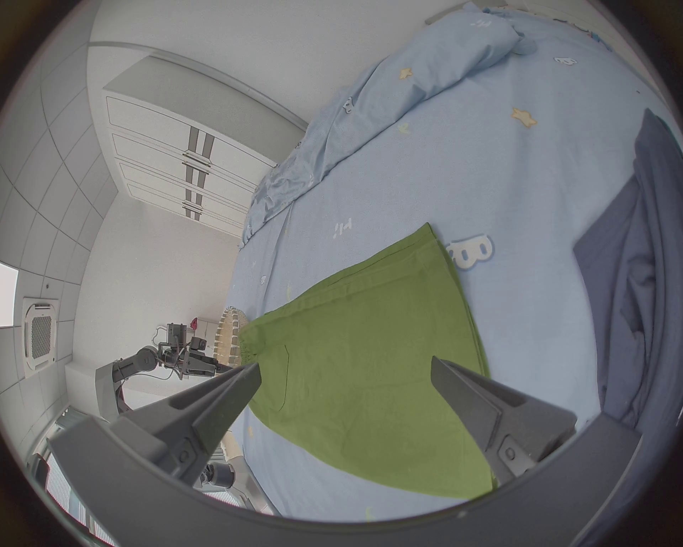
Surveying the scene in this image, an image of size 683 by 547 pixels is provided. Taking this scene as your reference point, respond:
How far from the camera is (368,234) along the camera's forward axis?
28.7cm

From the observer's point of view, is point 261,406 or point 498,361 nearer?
point 498,361

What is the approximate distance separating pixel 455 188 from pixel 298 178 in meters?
0.51

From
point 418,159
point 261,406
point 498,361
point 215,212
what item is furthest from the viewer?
point 215,212

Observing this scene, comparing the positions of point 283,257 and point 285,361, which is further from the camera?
point 283,257

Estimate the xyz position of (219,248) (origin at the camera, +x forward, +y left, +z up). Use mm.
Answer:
(2461, 1823, 399)

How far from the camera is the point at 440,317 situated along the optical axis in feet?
0.54

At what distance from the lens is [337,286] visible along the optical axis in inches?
10.41

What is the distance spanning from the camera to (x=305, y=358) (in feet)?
0.91

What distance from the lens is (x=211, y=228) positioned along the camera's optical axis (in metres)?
2.27

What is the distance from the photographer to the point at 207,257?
2431 mm

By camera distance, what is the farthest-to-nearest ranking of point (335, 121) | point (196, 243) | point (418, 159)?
1. point (196, 243)
2. point (335, 121)
3. point (418, 159)

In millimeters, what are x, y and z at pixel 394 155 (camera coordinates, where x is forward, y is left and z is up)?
(295, -99, 218)

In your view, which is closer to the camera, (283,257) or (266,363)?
(266,363)

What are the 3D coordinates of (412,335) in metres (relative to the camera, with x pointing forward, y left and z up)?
(0.177, -0.074, -0.062)

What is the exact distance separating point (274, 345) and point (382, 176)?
39.3 cm

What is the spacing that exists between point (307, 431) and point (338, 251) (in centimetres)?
29.6

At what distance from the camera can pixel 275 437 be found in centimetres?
31.1

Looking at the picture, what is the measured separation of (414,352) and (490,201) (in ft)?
0.59

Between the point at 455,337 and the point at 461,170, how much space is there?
20.0 cm

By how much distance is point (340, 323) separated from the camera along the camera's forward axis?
24.8cm

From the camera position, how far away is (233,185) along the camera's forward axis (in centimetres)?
132.5

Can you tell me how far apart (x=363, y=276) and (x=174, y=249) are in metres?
3.10
